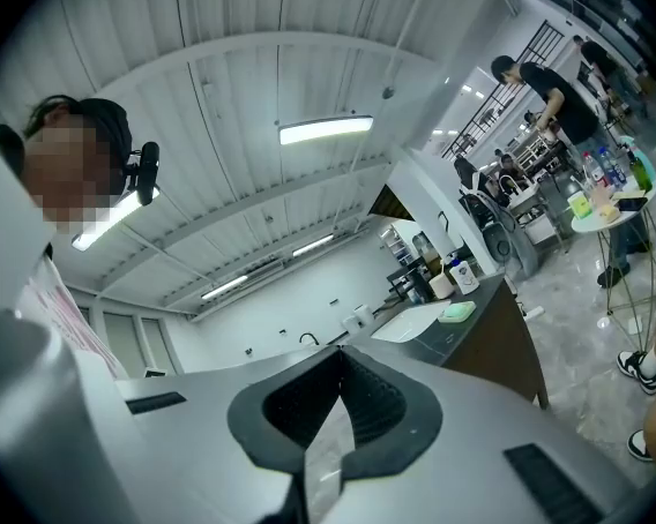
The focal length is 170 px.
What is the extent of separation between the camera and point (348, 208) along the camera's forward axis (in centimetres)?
440.5

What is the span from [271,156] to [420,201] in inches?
115.43

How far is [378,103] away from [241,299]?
16.744 feet

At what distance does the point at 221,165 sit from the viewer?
1655 mm

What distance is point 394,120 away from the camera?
2224mm

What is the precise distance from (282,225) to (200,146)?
2.255 m

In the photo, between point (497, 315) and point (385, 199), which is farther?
point (385, 199)

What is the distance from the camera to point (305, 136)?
156.8 centimetres

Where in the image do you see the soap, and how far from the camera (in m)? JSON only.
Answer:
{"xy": [459, 311], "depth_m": 0.446}

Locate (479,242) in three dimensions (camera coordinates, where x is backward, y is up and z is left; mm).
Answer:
(-2100, 287, -2299)

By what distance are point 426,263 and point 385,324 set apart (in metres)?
2.998

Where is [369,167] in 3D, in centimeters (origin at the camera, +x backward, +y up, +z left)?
(-286.5, 170.6, -72.5)

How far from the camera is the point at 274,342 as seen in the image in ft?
13.939

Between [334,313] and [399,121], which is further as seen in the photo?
[334,313]

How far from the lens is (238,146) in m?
1.564

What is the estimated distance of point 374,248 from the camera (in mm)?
5310

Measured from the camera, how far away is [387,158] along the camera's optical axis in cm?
298.7

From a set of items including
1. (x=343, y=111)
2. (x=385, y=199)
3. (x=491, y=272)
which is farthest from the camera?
(x=385, y=199)
